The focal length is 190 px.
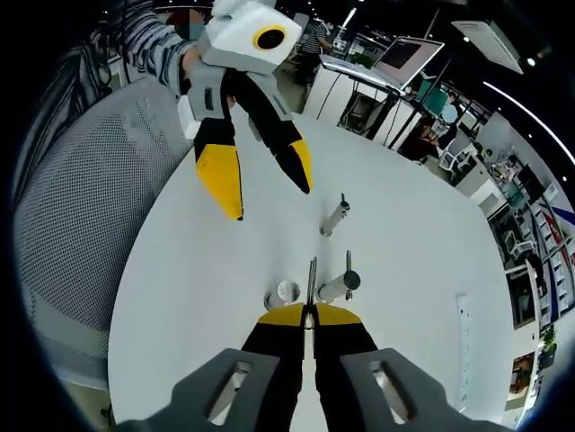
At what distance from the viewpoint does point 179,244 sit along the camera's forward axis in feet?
0.639

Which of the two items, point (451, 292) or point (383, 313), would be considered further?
point (451, 292)

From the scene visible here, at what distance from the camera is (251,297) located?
0.625 ft

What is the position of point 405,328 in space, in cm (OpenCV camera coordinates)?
(15.6, 15.9, 21.5)

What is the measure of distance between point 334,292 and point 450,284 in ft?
1.010

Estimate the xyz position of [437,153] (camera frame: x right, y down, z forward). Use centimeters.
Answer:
(164.5, -79.2, 173.3)

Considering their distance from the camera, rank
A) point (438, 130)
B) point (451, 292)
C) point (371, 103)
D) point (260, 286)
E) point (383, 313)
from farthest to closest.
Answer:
point (371, 103) > point (438, 130) > point (451, 292) > point (383, 313) > point (260, 286)

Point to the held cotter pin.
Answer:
(311,280)

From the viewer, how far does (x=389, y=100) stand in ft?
1.925

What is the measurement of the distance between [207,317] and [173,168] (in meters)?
0.247

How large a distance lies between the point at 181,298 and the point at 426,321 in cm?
35.2

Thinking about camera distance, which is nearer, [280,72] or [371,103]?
[371,103]

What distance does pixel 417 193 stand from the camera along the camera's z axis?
16.57 inches

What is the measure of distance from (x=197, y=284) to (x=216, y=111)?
0.172 metres

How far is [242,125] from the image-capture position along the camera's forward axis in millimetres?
359

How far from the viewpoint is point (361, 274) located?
0.809ft

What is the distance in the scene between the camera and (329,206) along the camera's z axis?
29.8cm

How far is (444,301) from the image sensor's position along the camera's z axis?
261 mm
